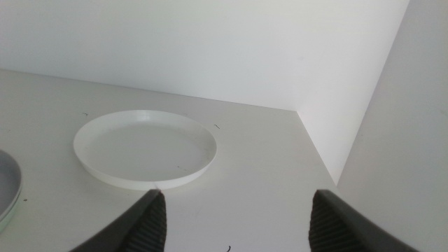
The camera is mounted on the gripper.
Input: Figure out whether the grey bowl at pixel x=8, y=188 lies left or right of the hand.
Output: left
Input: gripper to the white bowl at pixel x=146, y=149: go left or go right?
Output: left
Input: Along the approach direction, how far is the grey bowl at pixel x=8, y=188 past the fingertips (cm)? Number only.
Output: 17.9
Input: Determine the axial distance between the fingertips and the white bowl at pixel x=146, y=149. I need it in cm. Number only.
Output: 30.6
